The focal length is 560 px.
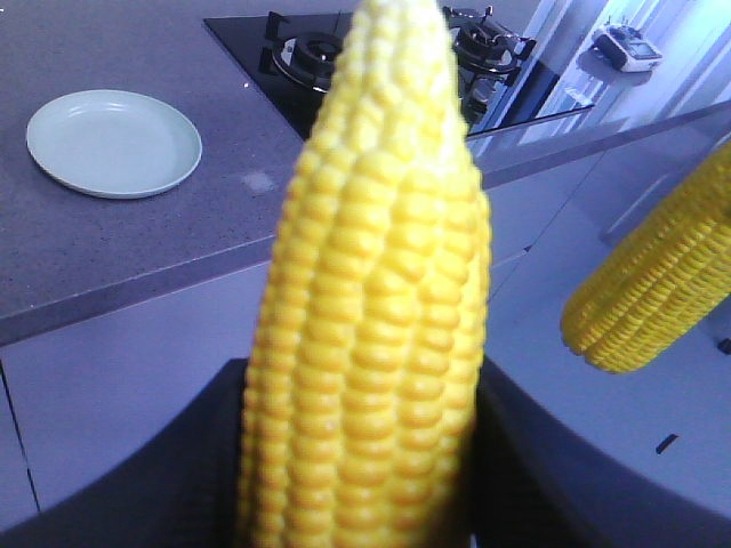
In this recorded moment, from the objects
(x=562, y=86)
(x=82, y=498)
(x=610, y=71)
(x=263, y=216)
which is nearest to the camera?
(x=82, y=498)

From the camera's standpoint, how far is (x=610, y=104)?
49.25 inches

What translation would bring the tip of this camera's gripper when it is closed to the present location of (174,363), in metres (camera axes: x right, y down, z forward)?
(-0.248, 0.132, 0.659)

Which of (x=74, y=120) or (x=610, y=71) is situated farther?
(x=610, y=71)

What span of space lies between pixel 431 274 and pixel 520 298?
1.78 metres

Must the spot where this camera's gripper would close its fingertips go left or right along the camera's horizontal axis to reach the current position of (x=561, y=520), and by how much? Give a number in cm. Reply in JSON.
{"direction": "right", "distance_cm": 2.4}

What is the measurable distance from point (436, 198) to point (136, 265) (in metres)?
0.57

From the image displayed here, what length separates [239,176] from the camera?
744mm

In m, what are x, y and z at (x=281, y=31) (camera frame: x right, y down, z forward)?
(-0.124, -0.372, 0.977)

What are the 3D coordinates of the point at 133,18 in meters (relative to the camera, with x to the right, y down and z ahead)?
(-0.357, -0.370, 0.921)

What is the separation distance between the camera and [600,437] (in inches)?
66.80

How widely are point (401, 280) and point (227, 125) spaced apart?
0.77 m

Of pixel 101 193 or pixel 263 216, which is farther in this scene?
pixel 263 216

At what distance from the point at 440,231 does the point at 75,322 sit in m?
0.60

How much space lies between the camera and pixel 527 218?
1.25 meters

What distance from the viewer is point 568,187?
1249 mm

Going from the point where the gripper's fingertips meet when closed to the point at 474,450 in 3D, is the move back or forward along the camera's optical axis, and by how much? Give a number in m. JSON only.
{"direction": "back", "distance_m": 0.024}

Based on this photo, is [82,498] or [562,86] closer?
[82,498]

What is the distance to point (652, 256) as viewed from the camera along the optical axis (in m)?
0.26

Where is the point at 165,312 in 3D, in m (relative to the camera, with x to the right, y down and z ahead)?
(-0.226, 0.079, 0.679)

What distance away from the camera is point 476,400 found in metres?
0.10

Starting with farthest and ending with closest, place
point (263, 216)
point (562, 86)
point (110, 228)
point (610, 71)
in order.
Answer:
point (610, 71)
point (562, 86)
point (263, 216)
point (110, 228)

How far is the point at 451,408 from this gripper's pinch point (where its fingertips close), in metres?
0.03

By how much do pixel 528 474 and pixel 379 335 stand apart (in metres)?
0.03

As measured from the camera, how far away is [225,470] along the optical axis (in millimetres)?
89

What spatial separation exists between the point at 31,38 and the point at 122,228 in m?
0.39

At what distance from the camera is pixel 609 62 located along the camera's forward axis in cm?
142.0
